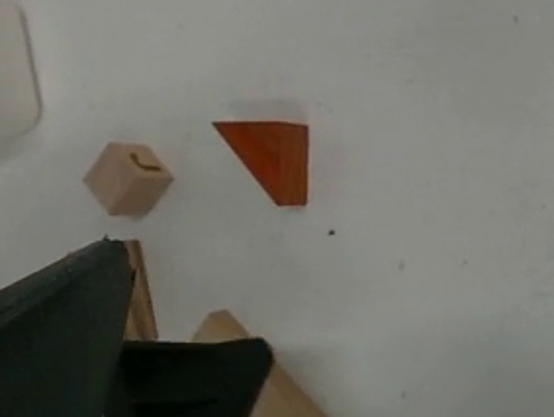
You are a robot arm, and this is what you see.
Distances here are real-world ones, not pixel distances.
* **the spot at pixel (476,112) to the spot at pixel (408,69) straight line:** 4.2 centimetres
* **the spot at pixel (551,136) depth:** 33.7 centimetres
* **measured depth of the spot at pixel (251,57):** 42.2 centimetres
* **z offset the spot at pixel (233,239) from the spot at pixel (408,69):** 5.8 centimetres
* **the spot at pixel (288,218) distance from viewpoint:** 41.1 centimetres
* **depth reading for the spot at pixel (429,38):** 36.7 centimetres
